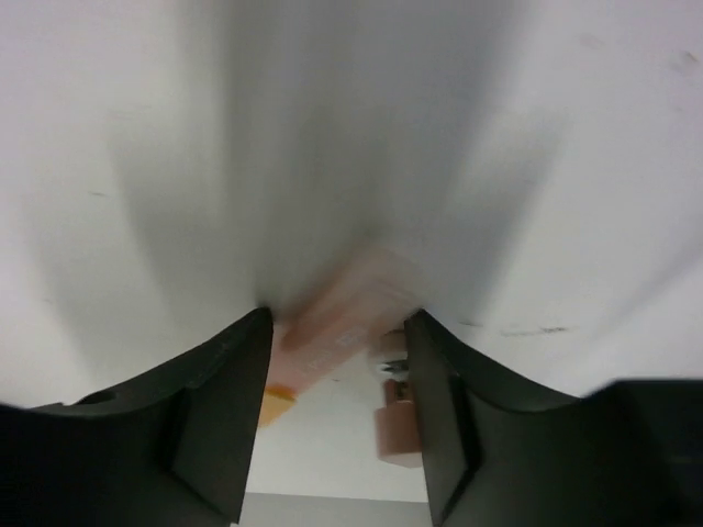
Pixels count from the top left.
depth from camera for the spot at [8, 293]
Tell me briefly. Estimated at 0.138 metres.
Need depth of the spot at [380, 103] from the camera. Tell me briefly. Roughly 0.089 metres.
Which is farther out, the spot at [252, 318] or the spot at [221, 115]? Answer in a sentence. I'd go with the spot at [252, 318].
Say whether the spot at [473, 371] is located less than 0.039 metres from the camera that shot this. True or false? False.
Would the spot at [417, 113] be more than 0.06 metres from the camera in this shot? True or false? True.
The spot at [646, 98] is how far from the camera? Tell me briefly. About 0.088 metres.
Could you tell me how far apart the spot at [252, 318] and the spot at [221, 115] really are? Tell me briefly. Roughly 0.061 metres in a straight line.
